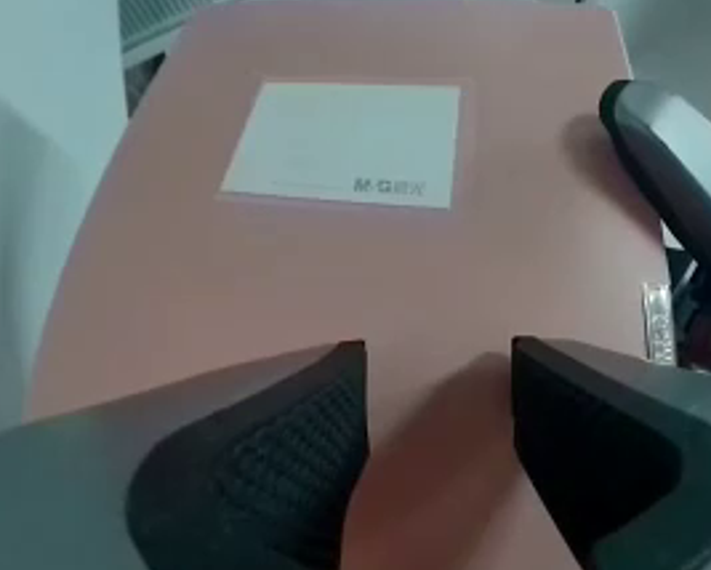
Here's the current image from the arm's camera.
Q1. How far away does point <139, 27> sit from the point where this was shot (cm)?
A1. 99.9 cm

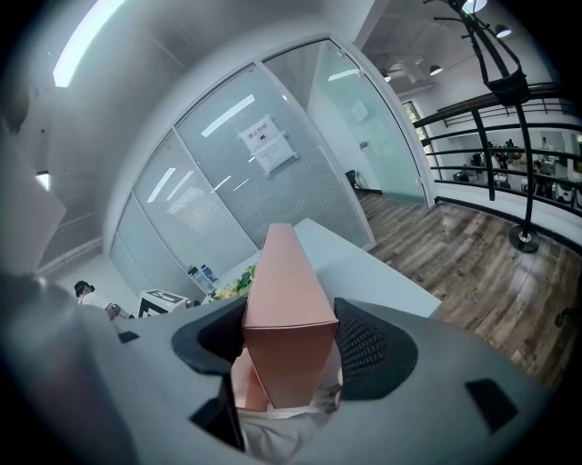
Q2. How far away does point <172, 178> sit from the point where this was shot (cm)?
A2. 122.6 cm

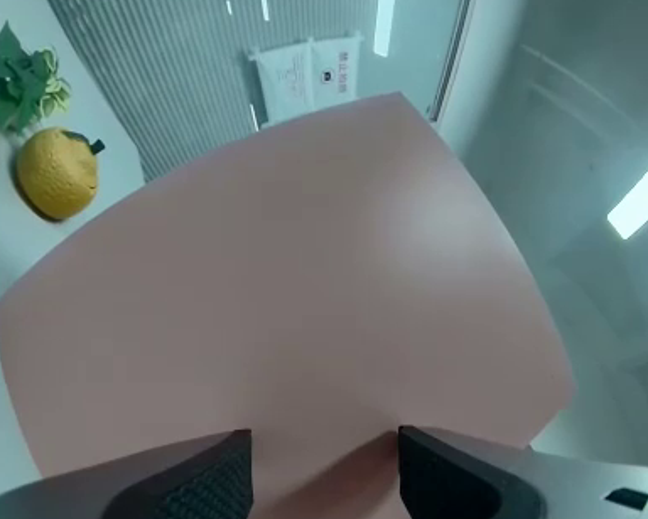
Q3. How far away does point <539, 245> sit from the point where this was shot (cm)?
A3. 213.4 cm

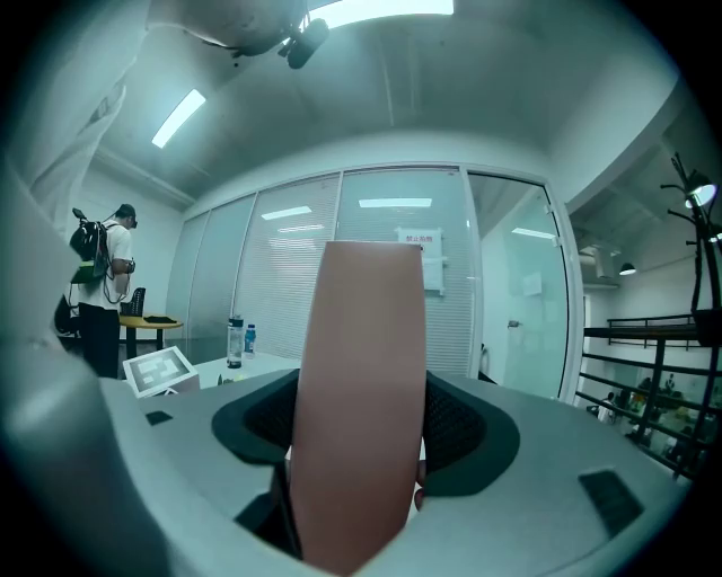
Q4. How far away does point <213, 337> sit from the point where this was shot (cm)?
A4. 160.4 cm

